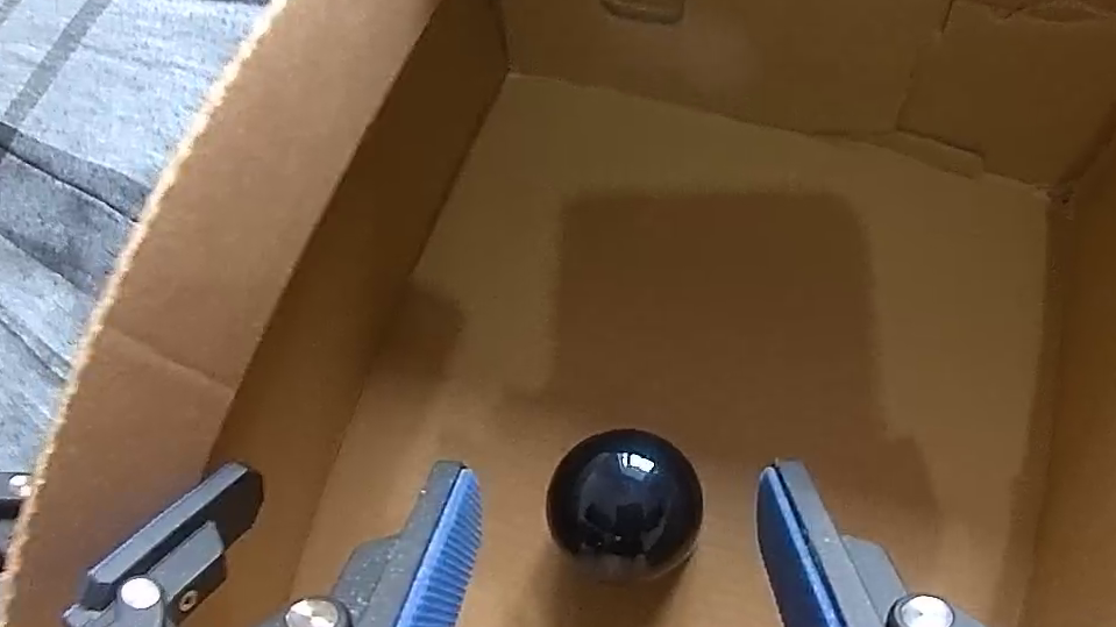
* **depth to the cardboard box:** 0.230m
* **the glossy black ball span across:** 0.036m
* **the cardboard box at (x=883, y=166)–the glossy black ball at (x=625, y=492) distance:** 0.144m
